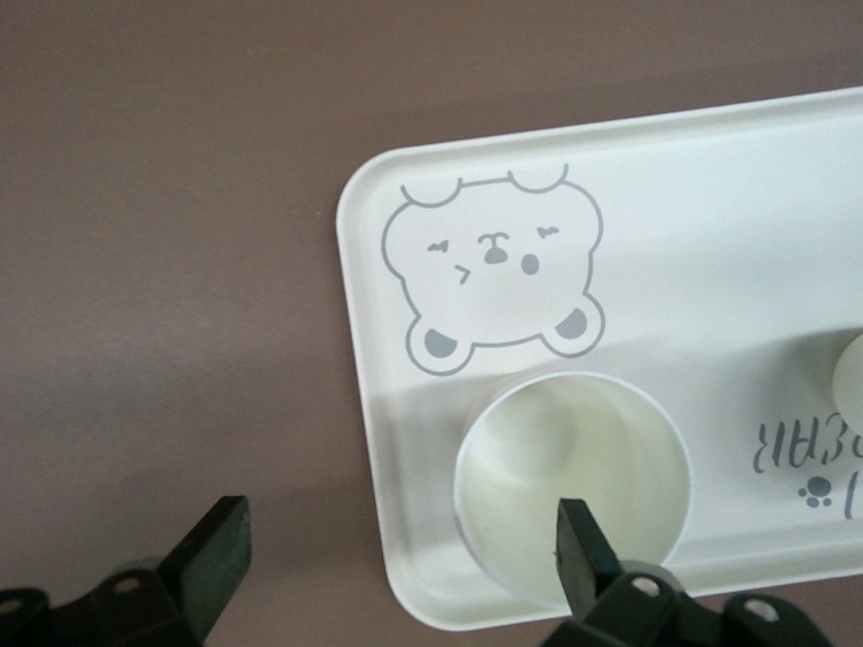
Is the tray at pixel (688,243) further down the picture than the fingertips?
no
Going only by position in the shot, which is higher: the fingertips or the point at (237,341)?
the point at (237,341)
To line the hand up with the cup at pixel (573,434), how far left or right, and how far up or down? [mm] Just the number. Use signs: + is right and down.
[+75, -5]
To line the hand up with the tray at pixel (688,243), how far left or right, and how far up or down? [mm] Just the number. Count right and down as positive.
[+129, -95]
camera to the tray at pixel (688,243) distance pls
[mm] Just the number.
245
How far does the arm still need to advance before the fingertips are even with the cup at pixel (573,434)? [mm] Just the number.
83
